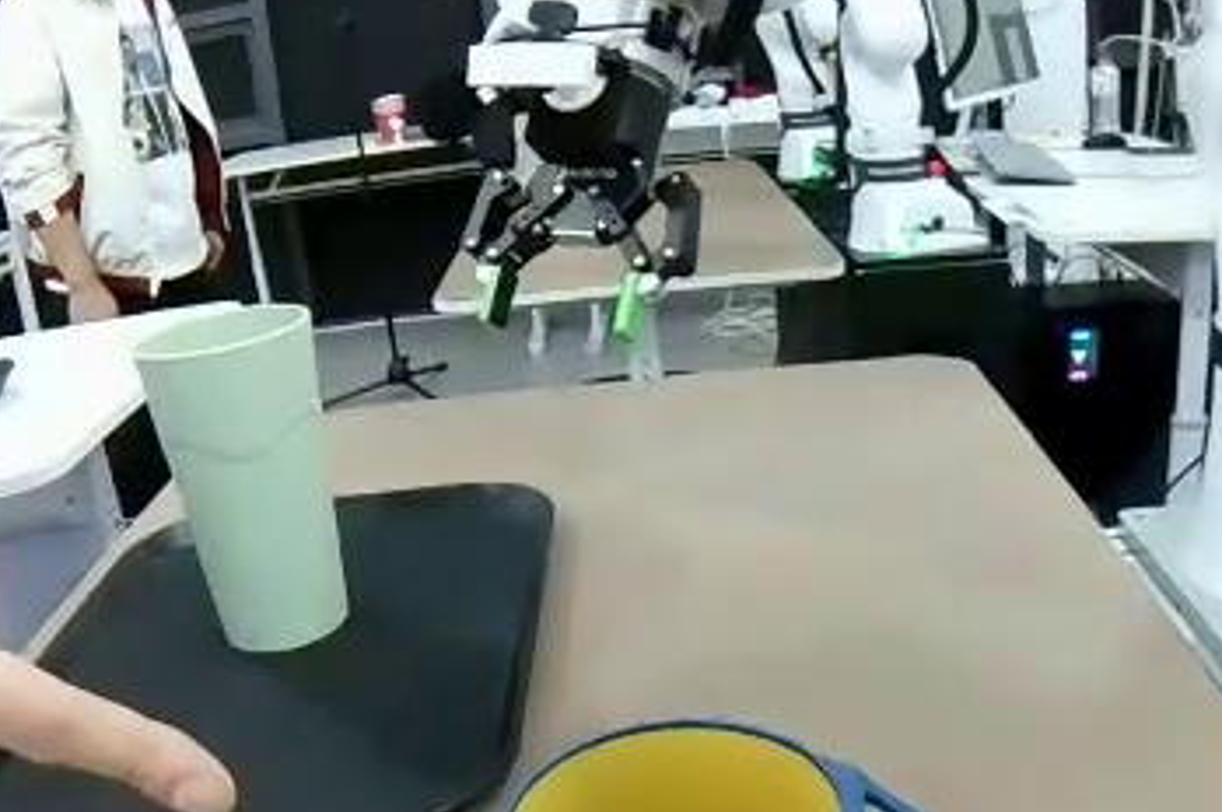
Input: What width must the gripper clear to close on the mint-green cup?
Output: about 73 millimetres
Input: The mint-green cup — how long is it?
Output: about 167 millimetres
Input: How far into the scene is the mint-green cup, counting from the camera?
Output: about 546 millimetres
